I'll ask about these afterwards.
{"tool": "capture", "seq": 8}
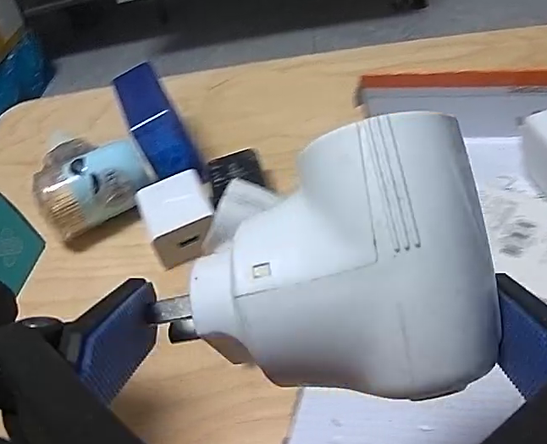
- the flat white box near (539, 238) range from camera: 27.7 cm.
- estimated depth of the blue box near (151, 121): 38.4 cm.
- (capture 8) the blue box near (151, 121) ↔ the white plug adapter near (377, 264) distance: 30.0 cm.
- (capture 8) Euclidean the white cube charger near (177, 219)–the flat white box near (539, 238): 19.6 cm.
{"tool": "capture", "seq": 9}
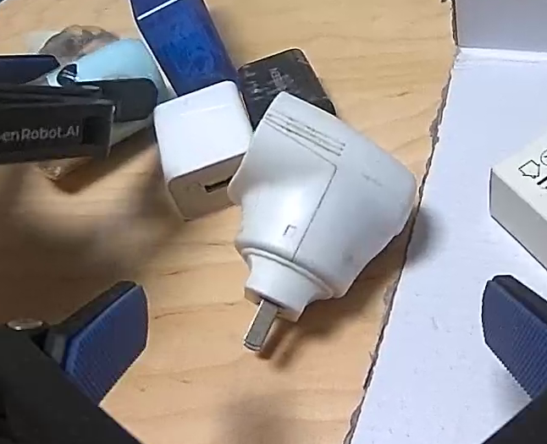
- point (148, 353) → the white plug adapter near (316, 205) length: 8.6 cm.
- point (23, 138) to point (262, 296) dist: 9.2 cm.
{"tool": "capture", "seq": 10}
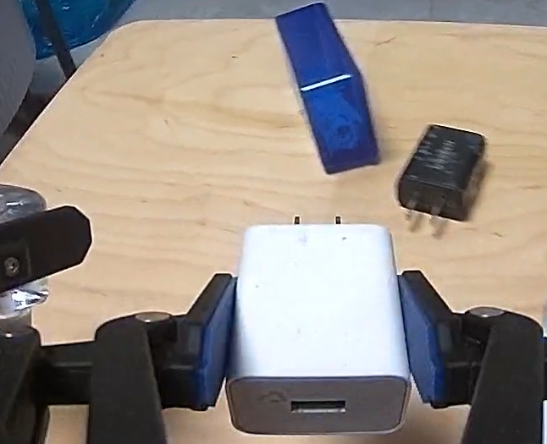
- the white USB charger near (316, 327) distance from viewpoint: 12.7 cm.
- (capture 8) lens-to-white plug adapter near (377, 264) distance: 10.7 cm.
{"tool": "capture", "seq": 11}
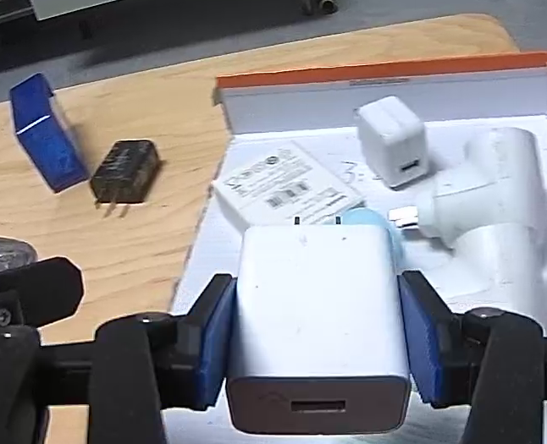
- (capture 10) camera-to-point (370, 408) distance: 12.4 cm.
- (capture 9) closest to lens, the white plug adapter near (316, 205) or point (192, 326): The white plug adapter near (316, 205).
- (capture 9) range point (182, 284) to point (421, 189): 10.0 cm.
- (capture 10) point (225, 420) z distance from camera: 25.5 cm.
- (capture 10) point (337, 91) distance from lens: 30.6 cm.
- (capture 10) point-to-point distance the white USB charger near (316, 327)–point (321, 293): 0.9 cm.
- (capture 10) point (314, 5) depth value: 35.6 cm.
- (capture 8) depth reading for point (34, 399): 7.6 cm.
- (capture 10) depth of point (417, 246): 29.9 cm.
